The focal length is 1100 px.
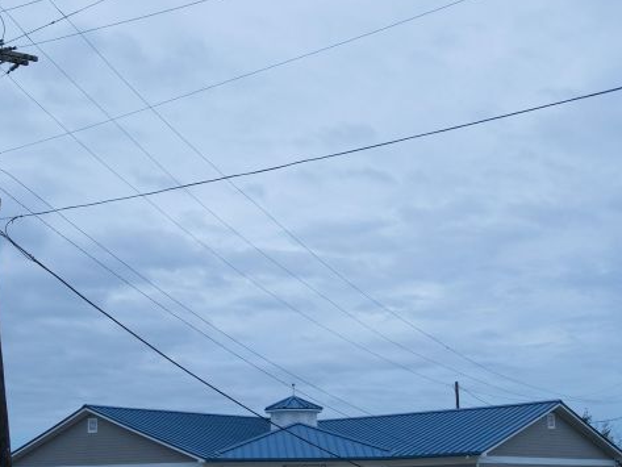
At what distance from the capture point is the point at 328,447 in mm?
48060

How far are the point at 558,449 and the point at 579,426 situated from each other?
2056 millimetres

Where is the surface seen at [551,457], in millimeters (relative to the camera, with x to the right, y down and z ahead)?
(10805, 10103, 49578)

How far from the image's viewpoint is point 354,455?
156ft

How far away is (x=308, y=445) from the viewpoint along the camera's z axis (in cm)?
4787

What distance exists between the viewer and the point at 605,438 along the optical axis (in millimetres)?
53160

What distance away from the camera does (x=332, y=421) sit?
60313 mm

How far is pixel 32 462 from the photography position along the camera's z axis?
53.1 m

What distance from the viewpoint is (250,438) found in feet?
176

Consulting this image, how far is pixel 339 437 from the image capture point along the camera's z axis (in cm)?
5044

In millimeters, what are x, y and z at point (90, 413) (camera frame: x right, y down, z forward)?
(-10388, 8490, 50829)

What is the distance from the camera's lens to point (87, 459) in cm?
5082

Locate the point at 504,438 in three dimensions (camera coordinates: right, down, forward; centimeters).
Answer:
(803, 858, 4582)
